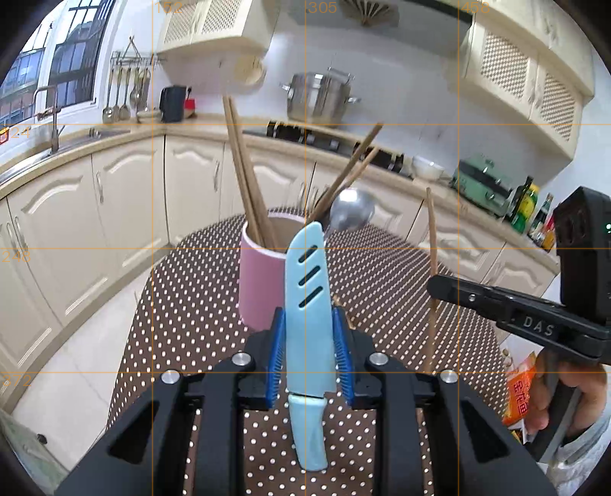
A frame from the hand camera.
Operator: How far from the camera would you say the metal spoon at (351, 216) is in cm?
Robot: 21.2cm
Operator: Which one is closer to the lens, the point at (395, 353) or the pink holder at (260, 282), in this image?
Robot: the pink holder at (260, 282)
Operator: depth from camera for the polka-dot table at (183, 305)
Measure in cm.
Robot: 23.9cm
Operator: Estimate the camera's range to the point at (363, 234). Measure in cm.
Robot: 48.1cm
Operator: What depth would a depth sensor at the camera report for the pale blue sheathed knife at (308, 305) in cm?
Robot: 11.2cm
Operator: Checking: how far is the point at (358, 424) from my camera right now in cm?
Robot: 17.2cm
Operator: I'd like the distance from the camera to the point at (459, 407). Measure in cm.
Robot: 4.8cm
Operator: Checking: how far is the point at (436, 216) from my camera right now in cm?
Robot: 71.5cm
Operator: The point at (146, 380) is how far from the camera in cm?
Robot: 15.4cm
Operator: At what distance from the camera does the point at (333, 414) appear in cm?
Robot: 17.6cm
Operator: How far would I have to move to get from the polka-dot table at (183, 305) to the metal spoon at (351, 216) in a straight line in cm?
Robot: 20.8cm
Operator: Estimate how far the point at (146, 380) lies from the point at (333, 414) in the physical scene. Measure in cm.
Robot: 17.5cm
